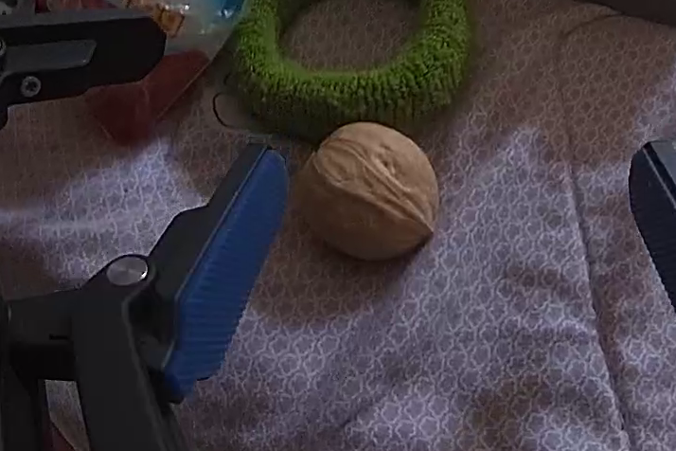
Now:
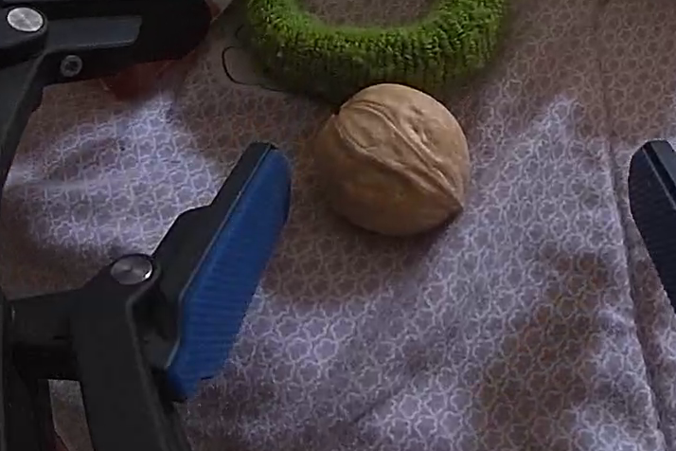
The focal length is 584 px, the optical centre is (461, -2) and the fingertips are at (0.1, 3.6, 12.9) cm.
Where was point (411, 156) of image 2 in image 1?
[382, 188]
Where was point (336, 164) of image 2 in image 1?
[317, 197]
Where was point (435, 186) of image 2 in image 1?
[406, 214]
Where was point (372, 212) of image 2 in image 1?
[351, 239]
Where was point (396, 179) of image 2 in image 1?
[369, 209]
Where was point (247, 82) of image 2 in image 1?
[236, 126]
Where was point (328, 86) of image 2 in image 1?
[307, 127]
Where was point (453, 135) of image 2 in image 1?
[420, 167]
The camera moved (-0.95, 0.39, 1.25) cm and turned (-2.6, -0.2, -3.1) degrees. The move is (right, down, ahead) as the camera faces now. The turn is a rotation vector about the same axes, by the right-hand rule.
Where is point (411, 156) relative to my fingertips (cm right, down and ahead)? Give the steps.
Match in image 1: (382, 188)
Lens distortion: too large to triangulate
Depth by eye: about 11.5 cm
Right of the camera = (x - centre x) * depth / focal length = (411 - 461) * 11.5 / 584 = -1.0 cm
Down from the camera = (y - centre y) * depth / focal length = (156 - (-2)) * 11.5 / 584 = 3.1 cm
Offset = (right, down, depth) - fingertips = (-1.0, 3.1, 11.5) - (0.1, 3.6, 12.9) = (-1.1, -0.5, -1.4) cm
Is that point where the fingertips would close? yes
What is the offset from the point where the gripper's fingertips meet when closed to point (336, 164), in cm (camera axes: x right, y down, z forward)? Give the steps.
Match in image 1: (317, 197)
Lens distortion: too large to triangulate
Depth by eye: about 11.3 cm
Right of the camera: about -2.5 cm
Down from the camera: about 3.4 cm
Offset = (right, down, depth) - fingertips = (-2.5, 3.4, 11.3) - (0.1, 3.6, 12.9) = (-2.6, -0.2, -1.6) cm
Is that point where the fingertips would close? maybe
